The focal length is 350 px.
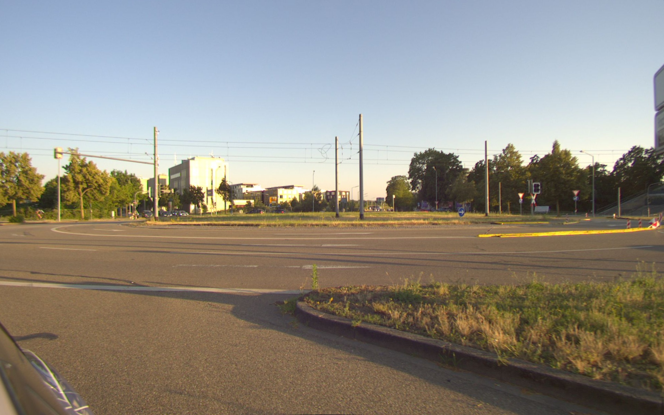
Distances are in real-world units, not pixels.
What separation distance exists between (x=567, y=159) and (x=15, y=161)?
3207 inches

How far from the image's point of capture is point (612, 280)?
21.4 feet

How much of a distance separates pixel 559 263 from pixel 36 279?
1176cm

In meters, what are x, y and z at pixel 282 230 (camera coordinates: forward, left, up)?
(19.14, 2.48, -1.28)

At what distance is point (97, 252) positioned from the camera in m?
11.1

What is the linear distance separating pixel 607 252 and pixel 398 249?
5.91 m

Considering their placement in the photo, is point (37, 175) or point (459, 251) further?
point (37, 175)

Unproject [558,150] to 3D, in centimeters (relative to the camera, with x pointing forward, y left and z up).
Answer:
(5899, -3961, 920)

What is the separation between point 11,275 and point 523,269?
11.4 metres

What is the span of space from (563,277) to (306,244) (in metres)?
7.85

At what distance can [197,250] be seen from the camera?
37.3 feet

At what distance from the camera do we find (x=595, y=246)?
448 inches

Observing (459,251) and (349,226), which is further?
(349,226)

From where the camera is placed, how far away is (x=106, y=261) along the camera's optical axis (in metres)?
9.44

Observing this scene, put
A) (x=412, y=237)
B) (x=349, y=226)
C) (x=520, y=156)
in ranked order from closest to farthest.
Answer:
(x=412, y=237) < (x=349, y=226) < (x=520, y=156)

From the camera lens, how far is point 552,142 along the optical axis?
6041 cm

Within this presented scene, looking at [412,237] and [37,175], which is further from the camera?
[37,175]

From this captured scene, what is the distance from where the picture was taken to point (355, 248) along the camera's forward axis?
11.2 meters

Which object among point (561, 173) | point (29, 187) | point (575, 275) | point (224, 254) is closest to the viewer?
point (575, 275)

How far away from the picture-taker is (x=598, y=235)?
14.8m

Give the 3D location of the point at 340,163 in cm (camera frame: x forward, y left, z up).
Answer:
(3517, -140, 424)

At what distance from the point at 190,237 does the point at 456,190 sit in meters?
65.2

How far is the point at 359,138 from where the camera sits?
28.9 metres
